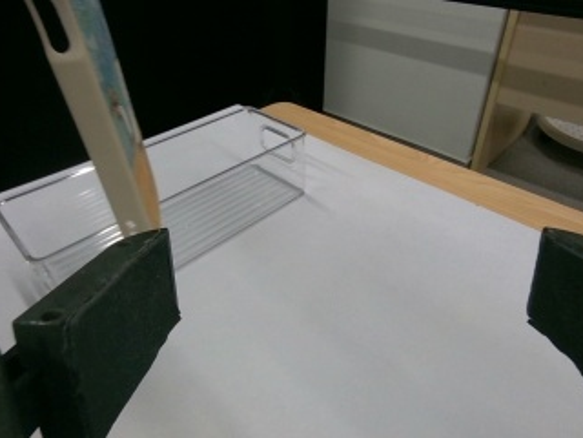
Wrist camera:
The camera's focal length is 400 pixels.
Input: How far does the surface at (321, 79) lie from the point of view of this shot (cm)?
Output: 155.0 cm
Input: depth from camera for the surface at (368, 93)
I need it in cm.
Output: 170.0 cm
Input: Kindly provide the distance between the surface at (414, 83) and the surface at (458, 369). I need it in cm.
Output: 144.8 cm
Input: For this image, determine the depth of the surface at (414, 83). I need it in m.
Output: 1.516 m
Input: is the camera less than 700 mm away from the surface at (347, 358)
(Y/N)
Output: Y
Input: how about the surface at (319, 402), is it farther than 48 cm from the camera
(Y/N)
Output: N
